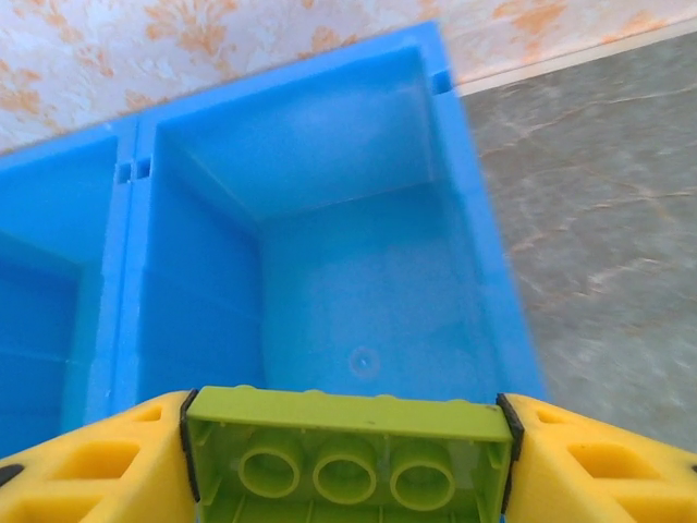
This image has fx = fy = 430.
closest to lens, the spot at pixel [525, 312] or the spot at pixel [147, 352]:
The spot at pixel [147, 352].
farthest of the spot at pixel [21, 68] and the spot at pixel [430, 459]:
The spot at pixel [21, 68].
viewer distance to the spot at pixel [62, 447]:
6.8 cm.
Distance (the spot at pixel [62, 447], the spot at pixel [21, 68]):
30.7 cm.
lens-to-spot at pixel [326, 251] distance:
28.4 cm.
